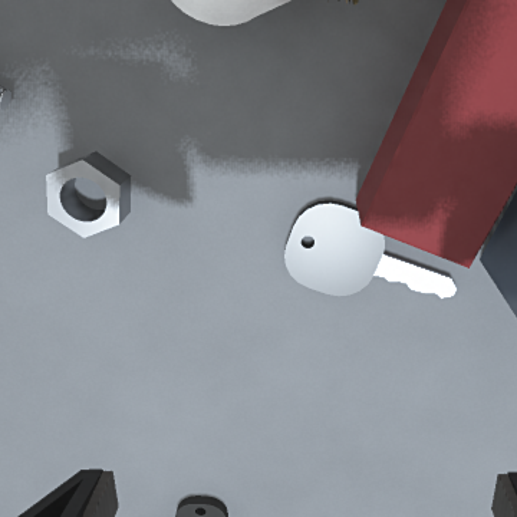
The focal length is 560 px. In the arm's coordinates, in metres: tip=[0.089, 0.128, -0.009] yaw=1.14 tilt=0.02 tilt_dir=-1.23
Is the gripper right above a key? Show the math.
Key: pixel (349, 254)
Going straight down, the gripper lands at: (311, 281)
Error right in the picture ≈ 0.011 m
Error up in the picture ≈ 0.009 m
Picture right, in the arm's axes = (cos(yaw), sin(yaw)) = (cos(1.14), sin(1.14)) = (0.418, 0.909)
Picture up, in the arm's axes = (-sin(yaw), cos(yaw)) = (-0.909, 0.418)
Move = error right × picture right + error up × picture up = 0.011 × (0.418, 0.909) + 0.009 × (-0.909, 0.418) = (-0.004, 0.014) m
Goal = tip + move = (0.089, 0.128) + (-0.004, 0.014) = (0.085, 0.142) m
Distance to move = √((-0.004)² + 0.014²) = 0.015 m
Lined up (within 0.02 m)? 0.015 < 0.02, so yes
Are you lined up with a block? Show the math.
Block: pixel (474, 119)
Going straight down, the gripper lands at: (311, 281)
Error right in the picture ≈ 0.038 m
Error up in the picture ≈ 0.052 m
Picture right, in the arm's axes = (cos(yaw), sin(yaw)) = (cos(1.14), sin(1.14)) = (0.418, 0.909)
Picture up, in the arm's axes = (-sin(yaw), cos(yaw)) = (-0.909, 0.418)
Move = error right × picture right + error up × picture up = 0.038 × (0.418, 0.909) + 0.052 × (-0.909, 0.418) = (-0.031, 0.056) m
Goal = tip + move = (0.089, 0.128) + (-0.031, 0.056) = (0.058, 0.184) m
Distance to move = √((-0.031)² + 0.056²) = 0.064 m
Lined up (within 0.02 m)? 0.064 ≥ 0.02, so no
